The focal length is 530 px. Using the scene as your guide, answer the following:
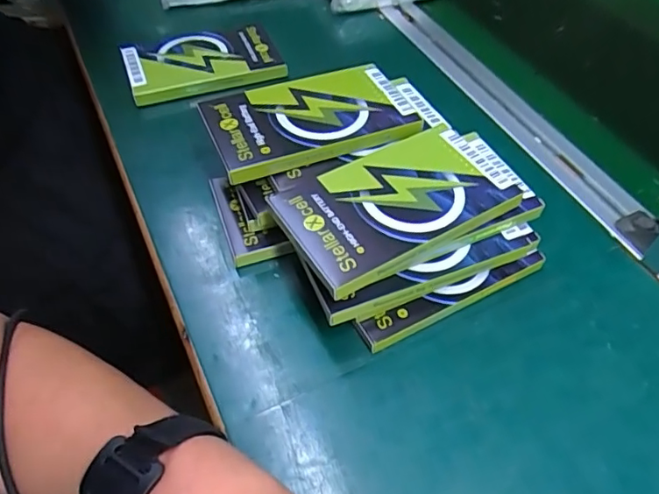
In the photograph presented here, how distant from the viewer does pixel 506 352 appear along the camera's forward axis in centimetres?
31.9

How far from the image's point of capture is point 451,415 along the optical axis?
29.3 cm

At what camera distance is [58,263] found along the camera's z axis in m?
0.63

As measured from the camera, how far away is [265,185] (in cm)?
35.1

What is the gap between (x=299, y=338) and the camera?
32.8 centimetres

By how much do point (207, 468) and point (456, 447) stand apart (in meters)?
0.13

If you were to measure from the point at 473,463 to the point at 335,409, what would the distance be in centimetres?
8.1

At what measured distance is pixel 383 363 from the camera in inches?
12.36

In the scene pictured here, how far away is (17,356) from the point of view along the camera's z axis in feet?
1.01

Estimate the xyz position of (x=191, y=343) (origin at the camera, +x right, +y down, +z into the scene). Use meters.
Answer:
(-0.084, 0.059, 0.325)

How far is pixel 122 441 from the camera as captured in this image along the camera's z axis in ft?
0.84

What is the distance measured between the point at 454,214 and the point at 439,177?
0.101ft

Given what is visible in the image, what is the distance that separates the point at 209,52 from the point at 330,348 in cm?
31.1

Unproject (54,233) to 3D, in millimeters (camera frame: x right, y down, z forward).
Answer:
(-320, -15, 633)

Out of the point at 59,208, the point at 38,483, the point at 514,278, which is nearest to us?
the point at 38,483

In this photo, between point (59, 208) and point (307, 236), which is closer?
point (307, 236)

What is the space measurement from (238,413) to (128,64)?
33.4cm

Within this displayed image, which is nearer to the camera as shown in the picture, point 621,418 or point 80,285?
point 621,418

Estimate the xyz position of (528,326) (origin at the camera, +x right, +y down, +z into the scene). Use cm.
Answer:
(12.7, 5.1, 33.1)

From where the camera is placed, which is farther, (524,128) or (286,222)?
(524,128)

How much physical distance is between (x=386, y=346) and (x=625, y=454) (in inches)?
5.61

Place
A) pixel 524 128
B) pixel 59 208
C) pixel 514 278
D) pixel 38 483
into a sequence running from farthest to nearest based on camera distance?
1. pixel 59 208
2. pixel 524 128
3. pixel 514 278
4. pixel 38 483

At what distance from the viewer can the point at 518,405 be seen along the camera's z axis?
296mm
